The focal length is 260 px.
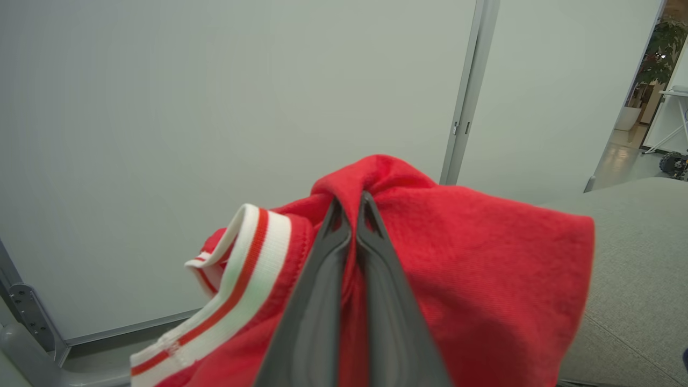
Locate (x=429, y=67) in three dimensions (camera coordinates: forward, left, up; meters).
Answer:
(0.613, -0.198, 0.275)

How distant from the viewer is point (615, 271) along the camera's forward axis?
388 mm

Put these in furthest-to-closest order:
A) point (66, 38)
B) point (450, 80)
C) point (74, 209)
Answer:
1. point (450, 80)
2. point (74, 209)
3. point (66, 38)

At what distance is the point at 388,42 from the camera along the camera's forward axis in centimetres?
54.1

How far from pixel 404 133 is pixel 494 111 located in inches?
12.55

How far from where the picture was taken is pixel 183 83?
1.372 ft

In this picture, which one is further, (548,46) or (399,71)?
(548,46)

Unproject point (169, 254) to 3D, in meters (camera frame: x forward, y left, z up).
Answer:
(0.521, 0.355, -0.142)

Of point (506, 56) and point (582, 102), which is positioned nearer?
point (506, 56)

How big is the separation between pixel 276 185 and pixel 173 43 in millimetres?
300

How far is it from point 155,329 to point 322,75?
2.317ft

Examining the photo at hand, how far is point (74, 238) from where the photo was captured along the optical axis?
436 mm

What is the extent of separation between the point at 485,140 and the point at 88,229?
0.97 m

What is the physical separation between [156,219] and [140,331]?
1.113 feet

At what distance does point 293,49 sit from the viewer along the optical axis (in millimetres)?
468

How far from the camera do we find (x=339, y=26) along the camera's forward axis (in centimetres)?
48.4

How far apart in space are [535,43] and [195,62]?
86.0 cm

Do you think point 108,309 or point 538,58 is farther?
point 538,58

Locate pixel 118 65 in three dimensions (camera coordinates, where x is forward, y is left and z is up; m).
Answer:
(0.372, 0.334, 0.176)

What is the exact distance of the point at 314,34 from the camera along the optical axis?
18.57 inches

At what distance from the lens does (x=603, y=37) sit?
32.97 inches

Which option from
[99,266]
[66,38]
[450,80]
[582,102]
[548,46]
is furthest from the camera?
[582,102]

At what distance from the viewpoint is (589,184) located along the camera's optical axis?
1.18 m
